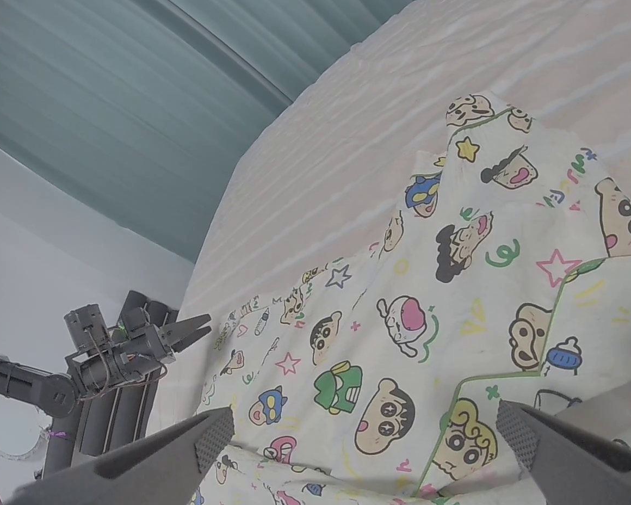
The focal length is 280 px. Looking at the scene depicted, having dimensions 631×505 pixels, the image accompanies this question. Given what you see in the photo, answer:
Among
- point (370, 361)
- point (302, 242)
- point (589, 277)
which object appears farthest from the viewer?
point (302, 242)

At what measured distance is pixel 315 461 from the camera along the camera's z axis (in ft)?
0.631

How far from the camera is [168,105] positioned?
145.6cm

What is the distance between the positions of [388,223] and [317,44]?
4.333 ft

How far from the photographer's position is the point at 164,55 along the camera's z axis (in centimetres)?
123.2

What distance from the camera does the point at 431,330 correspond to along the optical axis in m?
0.185

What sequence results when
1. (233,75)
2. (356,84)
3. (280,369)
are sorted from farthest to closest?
(233,75) > (356,84) > (280,369)

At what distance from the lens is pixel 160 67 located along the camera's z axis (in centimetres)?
128.1

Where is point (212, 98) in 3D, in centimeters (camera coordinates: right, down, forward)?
(-57.8, -83.8, 142.9)

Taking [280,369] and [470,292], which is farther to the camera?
[280,369]

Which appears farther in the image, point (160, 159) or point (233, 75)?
point (160, 159)

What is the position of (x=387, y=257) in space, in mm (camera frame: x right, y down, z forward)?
(68, 4, 259)

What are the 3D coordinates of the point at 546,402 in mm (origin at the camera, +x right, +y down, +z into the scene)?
(112, 74, 98)

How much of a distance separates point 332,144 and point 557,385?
20.29 inches

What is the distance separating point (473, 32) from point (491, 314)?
1.558 ft

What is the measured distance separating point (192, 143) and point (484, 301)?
187.1 centimetres

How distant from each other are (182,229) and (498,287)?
240.4 centimetres

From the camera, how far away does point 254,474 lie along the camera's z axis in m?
0.221

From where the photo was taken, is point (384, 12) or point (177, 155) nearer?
point (384, 12)

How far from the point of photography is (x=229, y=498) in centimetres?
23.4

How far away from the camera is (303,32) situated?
114.4cm

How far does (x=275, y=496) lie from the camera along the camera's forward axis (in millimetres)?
194

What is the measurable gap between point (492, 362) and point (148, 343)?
1.394 ft
